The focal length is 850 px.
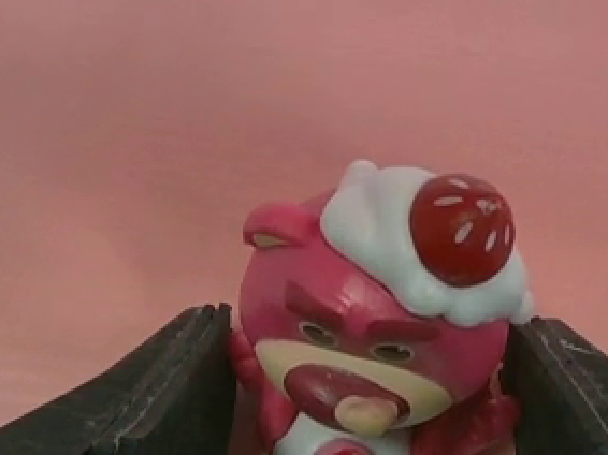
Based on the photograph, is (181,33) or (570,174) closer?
(570,174)

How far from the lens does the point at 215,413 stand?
13.5 cm

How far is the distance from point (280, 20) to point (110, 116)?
0.149 ft

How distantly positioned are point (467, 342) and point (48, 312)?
0.304ft

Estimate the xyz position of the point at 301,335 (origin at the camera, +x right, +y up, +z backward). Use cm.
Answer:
(0.0, -1.4, -10.9)

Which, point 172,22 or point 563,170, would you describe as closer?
point 563,170

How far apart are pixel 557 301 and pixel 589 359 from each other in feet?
0.14

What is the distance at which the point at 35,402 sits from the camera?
159 mm

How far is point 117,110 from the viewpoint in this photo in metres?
0.19

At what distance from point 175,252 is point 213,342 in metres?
0.04

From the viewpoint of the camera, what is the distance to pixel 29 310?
0.17 m

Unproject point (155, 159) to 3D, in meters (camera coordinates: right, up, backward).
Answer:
(-0.031, 0.015, -0.183)

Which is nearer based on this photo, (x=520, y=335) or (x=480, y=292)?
(x=480, y=292)

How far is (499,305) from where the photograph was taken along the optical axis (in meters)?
0.10

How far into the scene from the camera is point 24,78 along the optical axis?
19.8 cm

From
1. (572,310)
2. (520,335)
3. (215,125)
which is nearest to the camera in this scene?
(520,335)

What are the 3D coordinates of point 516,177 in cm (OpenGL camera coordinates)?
(4.4, 1.1, -17.3)

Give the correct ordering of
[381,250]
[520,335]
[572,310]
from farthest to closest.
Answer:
[572,310], [520,335], [381,250]

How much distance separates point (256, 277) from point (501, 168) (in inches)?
3.08

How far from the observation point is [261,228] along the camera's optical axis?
0.11m

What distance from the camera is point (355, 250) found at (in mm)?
102

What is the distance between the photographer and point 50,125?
0.19m

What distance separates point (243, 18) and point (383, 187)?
0.366 feet
